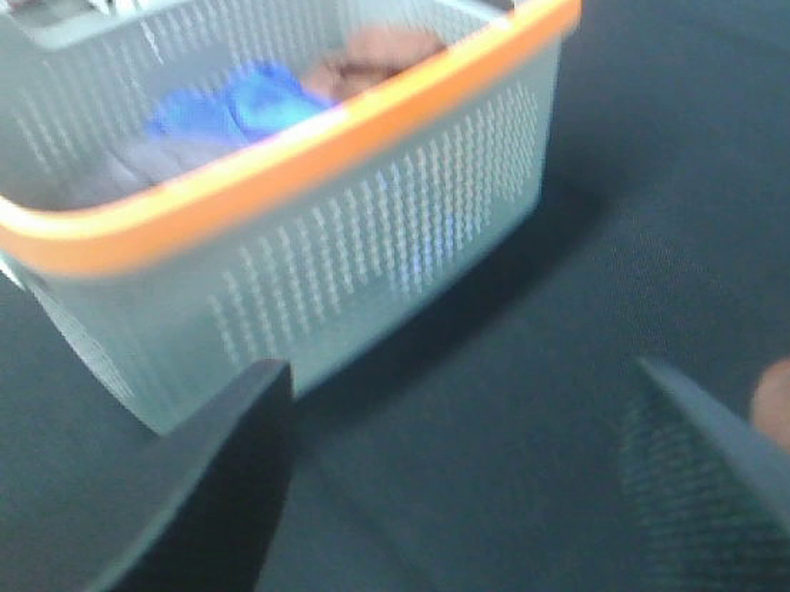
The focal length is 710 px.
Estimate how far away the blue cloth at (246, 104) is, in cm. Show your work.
Actual size ≈ 11.3 cm
Edge pixels: (161, 135), (300, 86)
Apparent size = √((300 − 161)² + (135 − 86)²) = 147 px
Depth = focal length × actual size ÷ apparent size = 710 × 11.3 ÷ 147 = 54.6 cm
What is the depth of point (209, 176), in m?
0.300
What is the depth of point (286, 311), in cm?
37.2
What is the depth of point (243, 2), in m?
0.562
